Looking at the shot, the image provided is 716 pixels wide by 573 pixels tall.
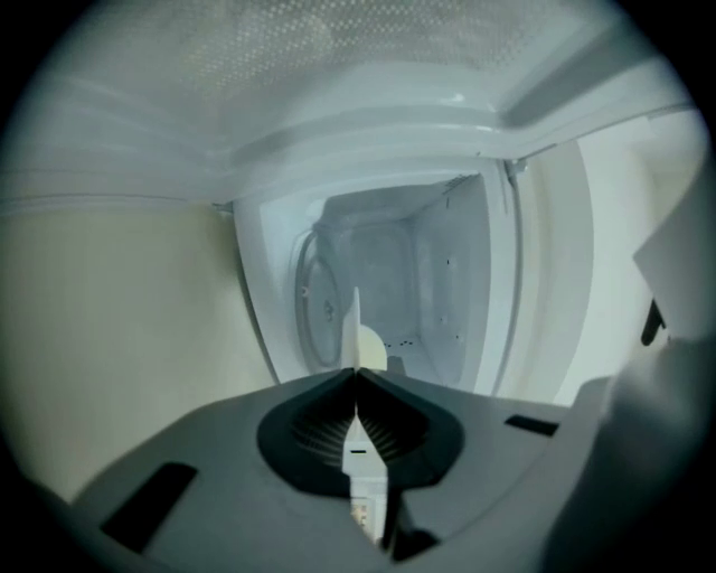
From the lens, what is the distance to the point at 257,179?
0.307ft

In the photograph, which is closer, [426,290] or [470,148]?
[470,148]

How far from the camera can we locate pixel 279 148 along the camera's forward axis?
71 mm

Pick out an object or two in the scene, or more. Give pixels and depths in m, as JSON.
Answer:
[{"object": "empty white chamber", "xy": [403, 280], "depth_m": 0.364}]

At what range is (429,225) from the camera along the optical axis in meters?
0.25

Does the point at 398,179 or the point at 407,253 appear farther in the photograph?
the point at 407,253

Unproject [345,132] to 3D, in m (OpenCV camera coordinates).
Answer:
(-0.007, -0.081, 0.071)

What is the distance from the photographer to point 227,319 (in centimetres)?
12.6

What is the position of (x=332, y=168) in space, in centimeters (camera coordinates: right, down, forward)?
(-1.8, -8.2, 10.3)

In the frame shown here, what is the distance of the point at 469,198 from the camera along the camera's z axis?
0.392ft

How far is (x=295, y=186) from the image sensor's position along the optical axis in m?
0.11

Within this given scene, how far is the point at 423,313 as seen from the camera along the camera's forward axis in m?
0.34

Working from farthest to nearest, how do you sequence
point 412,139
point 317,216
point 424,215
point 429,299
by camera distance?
1. point 429,299
2. point 424,215
3. point 317,216
4. point 412,139

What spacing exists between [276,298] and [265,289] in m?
0.01

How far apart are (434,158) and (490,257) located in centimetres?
8.6

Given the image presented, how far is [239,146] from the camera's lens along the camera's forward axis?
60 mm

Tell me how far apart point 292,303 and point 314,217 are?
4.74 inches

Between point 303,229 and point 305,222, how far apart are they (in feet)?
0.04
